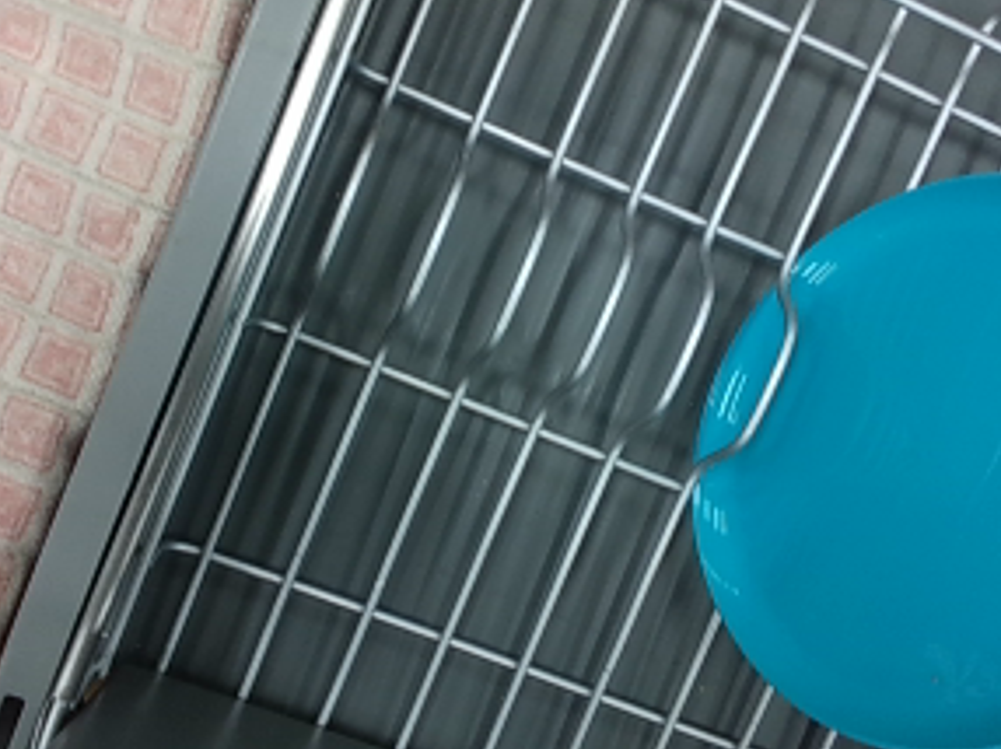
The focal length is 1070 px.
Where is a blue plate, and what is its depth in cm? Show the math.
Position in the image: (855, 530)
Edges: (850, 225), (850, 733)
Apparent span = 733 - 225 = 508 px
Physical span ≈ 16.7 cm
Depth = focal length · physical span / apparent span = 1070 · 16.7 / 508 = 35.2 cm
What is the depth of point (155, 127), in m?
0.310
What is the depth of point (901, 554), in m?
0.335
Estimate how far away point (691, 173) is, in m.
0.399
